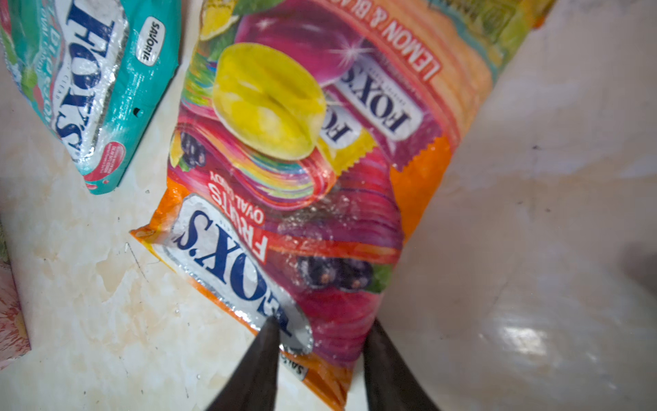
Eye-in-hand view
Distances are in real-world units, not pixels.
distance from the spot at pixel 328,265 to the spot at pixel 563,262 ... 75 millimeters.
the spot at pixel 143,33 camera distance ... 126 millimeters.
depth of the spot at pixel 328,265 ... 73 millimeters.
